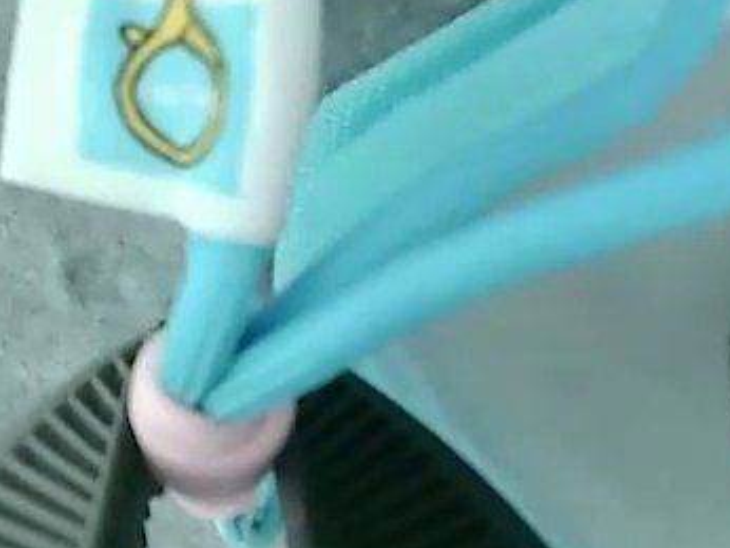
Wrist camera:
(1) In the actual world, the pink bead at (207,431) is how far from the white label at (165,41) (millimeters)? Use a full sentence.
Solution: Measured point to point, the pink bead at (207,431) and the white label at (165,41) are 42 millimeters apart.
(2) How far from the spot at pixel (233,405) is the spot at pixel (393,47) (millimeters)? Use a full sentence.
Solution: The 3D distance between the spot at pixel (393,47) and the spot at pixel (233,405) comes to 65 millimeters.
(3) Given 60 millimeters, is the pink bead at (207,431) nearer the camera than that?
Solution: no
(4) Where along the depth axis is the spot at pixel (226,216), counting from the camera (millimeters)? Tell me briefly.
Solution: The spot at pixel (226,216) sits 87 millimeters from the camera.
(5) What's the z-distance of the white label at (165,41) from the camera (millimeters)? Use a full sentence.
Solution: The estimated depth of the white label at (165,41) from the camera is 82 millimeters.
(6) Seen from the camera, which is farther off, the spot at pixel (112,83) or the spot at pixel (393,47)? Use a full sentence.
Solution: Comparing the spot at pixel (393,47) and the spot at pixel (112,83), the more distant object is the spot at pixel (393,47).
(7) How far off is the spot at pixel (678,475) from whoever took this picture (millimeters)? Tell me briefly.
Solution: The spot at pixel (678,475) sits 164 millimeters from the camera.
